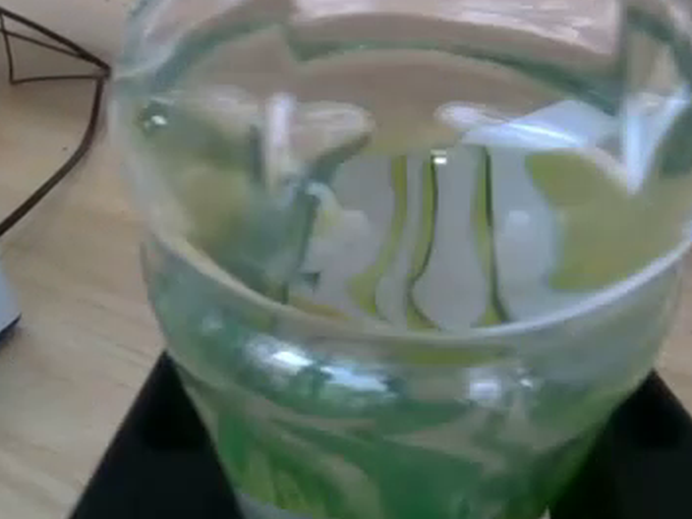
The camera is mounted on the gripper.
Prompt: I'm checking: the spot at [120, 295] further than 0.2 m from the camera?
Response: Yes

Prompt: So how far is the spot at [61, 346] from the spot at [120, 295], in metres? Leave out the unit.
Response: 0.040

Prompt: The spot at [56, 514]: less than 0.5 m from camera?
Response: Yes

